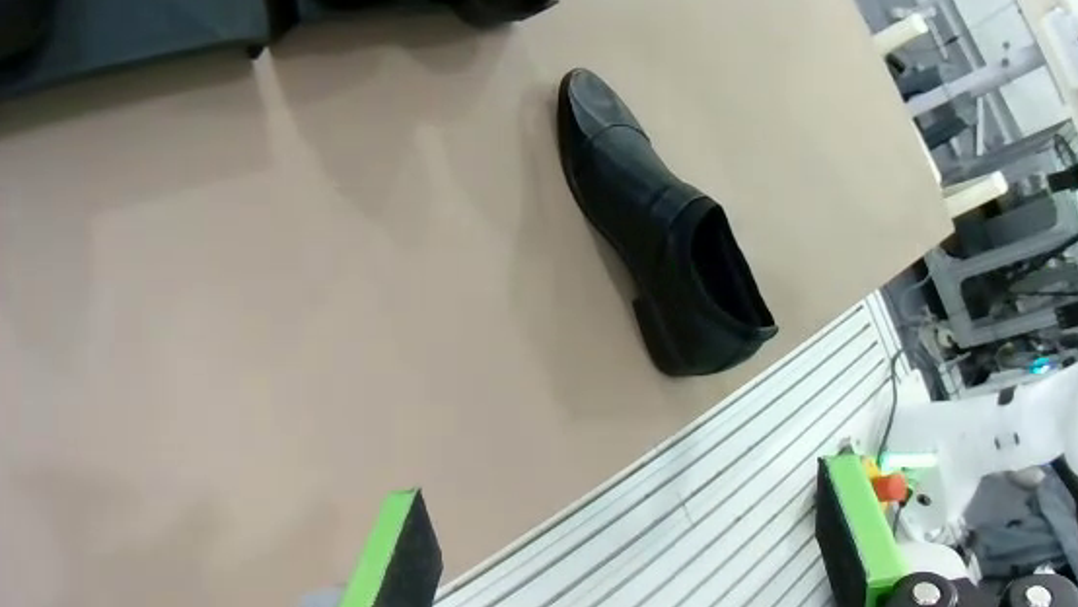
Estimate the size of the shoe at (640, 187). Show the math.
Real size ~ 26.8 cm
Endpoints: (584, 71), (727, 366)
Size in pixels = sqrt((727 - 584)**2 + (366 - 71)**2) = 328 px
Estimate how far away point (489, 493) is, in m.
0.462
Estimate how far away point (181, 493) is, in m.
0.342
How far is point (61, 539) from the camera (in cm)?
28.8
